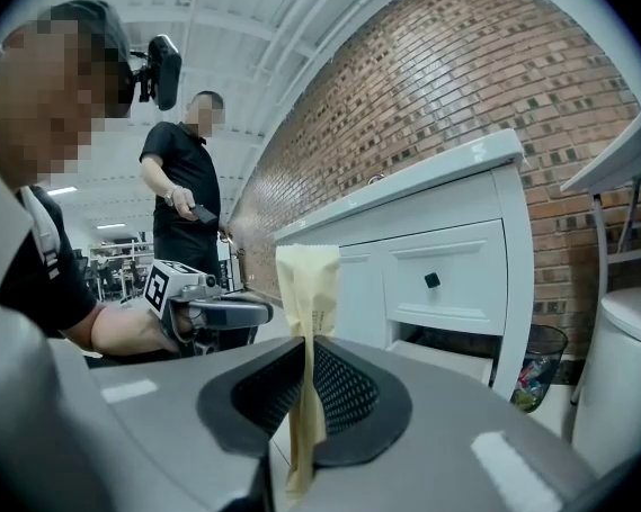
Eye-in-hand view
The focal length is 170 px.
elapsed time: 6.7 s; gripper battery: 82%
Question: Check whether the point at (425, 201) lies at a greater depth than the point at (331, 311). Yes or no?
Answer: Yes.

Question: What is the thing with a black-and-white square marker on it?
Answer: It is a hand-held gripper device, held by the person on the left.

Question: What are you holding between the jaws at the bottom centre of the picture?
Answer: A pale yellow packet

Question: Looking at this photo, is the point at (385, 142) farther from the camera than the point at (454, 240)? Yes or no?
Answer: Yes.

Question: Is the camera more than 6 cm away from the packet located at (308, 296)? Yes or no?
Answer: Yes.

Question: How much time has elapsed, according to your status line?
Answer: The elapsed time is 6.7 s.

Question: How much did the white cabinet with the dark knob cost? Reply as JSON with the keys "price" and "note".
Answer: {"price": null, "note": "The cost can't be told from the photo."}

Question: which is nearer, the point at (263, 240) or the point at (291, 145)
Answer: The point at (291, 145).

